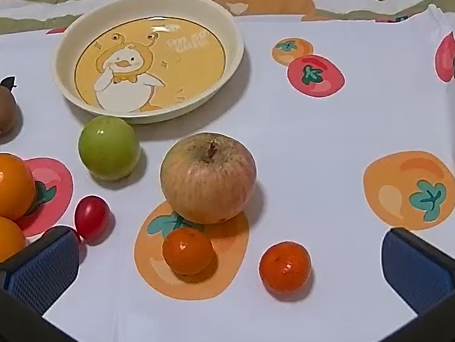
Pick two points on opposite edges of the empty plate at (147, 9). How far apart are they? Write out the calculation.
Physical size: about 19.8 cm
Opposite edges: (56, 82), (241, 34)
Apparent size = sqrt((241 - 56)^2 + (82 - 34)^2) = 191 px
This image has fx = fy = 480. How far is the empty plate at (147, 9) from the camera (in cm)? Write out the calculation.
Depth = focal length * physical size / apparent size = 480 * 19.8 / 191 = 49.8 cm
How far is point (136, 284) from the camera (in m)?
0.348
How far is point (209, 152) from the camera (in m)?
0.358
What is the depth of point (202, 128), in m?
0.451
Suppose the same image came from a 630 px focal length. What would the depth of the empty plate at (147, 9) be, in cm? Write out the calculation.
Depth = focal length * physical size / apparent size = 630 * 19.8 / 191 = 65.3 cm
